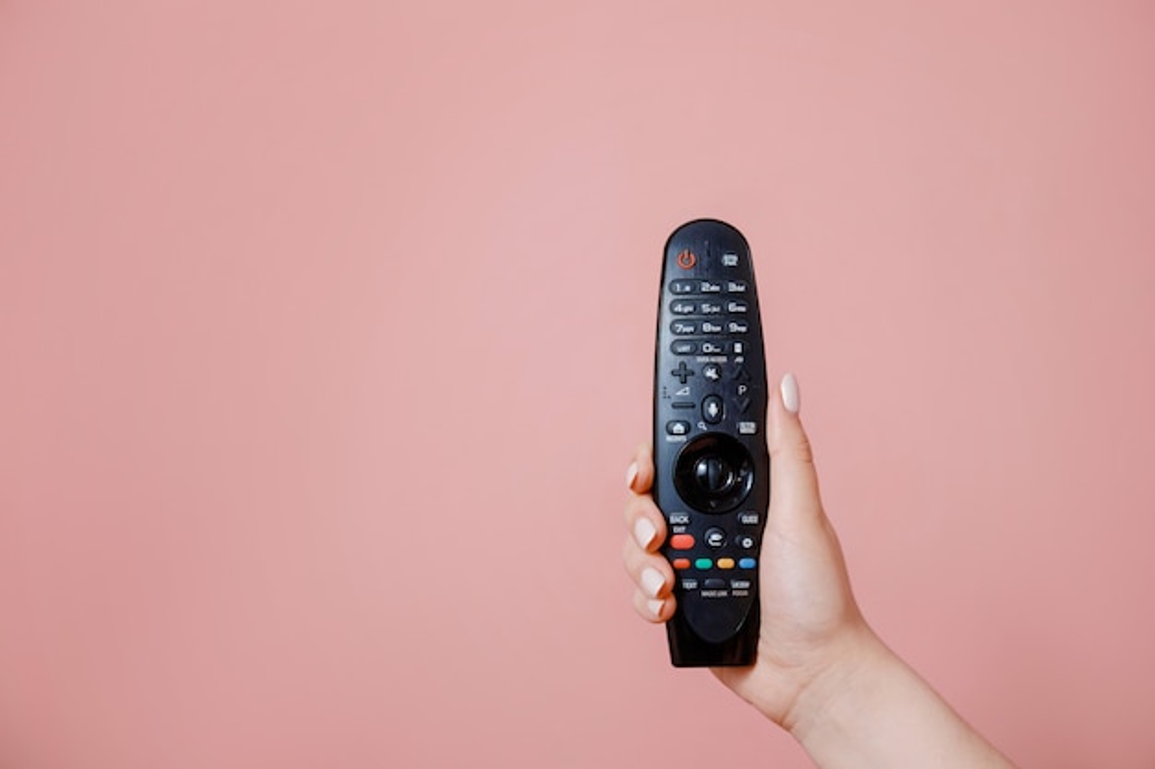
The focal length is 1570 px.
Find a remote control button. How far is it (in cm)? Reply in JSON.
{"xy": [713, 473], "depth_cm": 69.7}
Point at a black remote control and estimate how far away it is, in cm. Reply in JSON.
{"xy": [713, 441], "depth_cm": 69.2}
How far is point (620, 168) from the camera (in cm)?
89.5
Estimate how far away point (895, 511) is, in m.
0.888
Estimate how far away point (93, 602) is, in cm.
91.0
